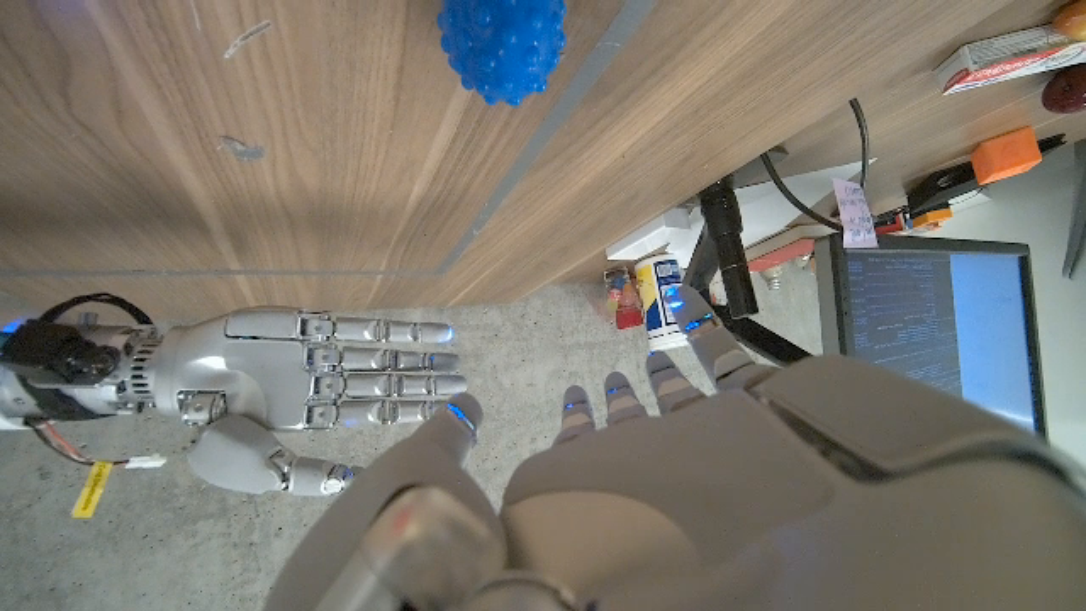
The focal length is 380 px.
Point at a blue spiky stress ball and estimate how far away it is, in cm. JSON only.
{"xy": [503, 36], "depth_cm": 16.4}
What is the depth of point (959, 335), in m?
0.56
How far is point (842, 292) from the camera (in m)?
0.43
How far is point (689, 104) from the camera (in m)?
0.31
